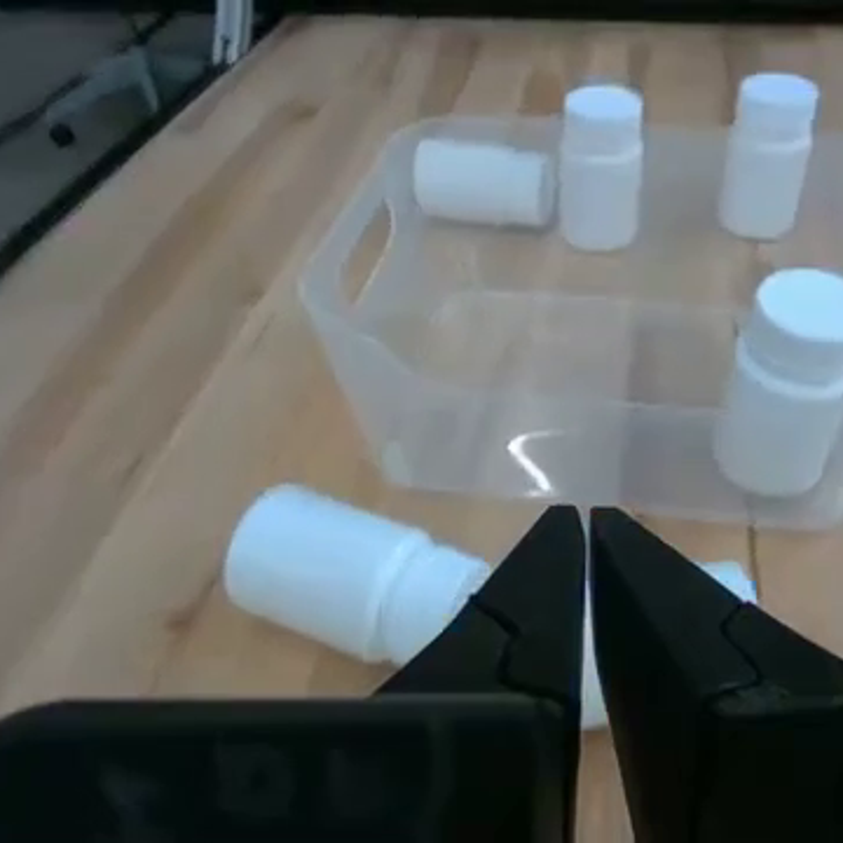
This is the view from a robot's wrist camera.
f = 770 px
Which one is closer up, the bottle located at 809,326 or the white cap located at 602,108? the bottle
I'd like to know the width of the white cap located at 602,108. roughly 34 mm
